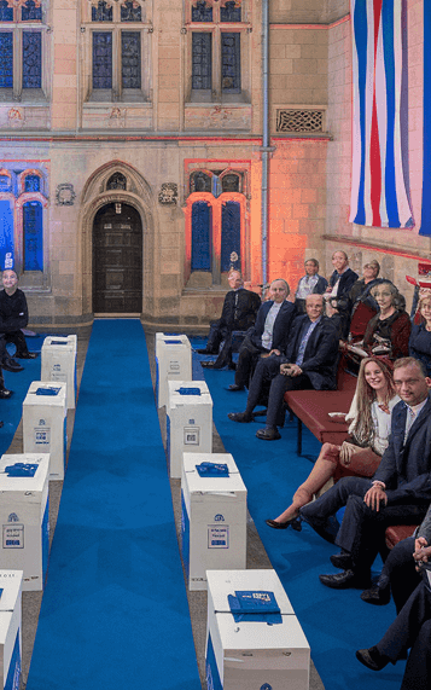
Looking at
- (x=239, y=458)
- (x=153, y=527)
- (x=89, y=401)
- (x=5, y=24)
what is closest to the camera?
(x=153, y=527)

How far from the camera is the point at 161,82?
13181mm

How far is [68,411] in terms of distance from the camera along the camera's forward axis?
8.99 m

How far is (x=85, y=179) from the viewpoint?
1336 cm

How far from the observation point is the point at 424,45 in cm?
906

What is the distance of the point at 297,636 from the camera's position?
3839 millimetres

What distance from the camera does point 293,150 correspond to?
13864mm

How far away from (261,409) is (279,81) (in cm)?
697

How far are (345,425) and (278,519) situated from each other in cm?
108

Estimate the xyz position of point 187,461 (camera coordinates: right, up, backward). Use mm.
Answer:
(-243, -859, -6114)

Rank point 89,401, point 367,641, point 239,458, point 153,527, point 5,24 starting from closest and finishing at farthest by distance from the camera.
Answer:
point 367,641
point 153,527
point 239,458
point 89,401
point 5,24

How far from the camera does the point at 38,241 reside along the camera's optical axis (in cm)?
1377

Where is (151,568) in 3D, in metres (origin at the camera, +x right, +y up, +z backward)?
(-0.49, -1.55, -5.77)

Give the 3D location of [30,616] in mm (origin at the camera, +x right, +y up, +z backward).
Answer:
(-1210, -1691, -5096)

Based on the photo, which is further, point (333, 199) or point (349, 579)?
point (333, 199)

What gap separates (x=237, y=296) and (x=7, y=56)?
647cm

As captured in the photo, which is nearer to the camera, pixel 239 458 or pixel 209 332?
pixel 239 458

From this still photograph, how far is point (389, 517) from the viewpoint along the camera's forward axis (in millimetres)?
5395

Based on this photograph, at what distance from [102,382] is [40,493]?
5.15 metres

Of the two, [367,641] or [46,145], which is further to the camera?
[46,145]

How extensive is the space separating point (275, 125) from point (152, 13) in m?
3.16

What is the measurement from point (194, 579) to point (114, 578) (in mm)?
573

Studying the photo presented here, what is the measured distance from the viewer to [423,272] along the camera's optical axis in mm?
9372
